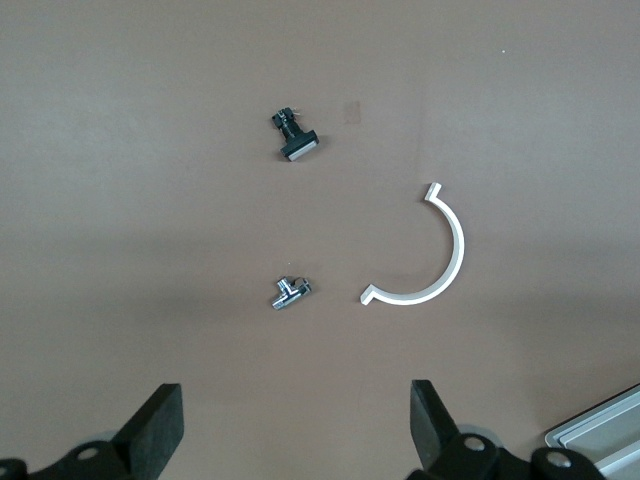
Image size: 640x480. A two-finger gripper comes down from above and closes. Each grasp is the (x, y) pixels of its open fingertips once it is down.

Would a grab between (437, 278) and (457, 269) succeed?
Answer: No

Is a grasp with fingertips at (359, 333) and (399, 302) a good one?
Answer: No

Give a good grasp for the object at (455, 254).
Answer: [[438, 268], [456, 279]]

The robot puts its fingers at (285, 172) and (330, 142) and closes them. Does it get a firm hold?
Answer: No

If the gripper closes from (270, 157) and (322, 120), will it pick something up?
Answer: Yes

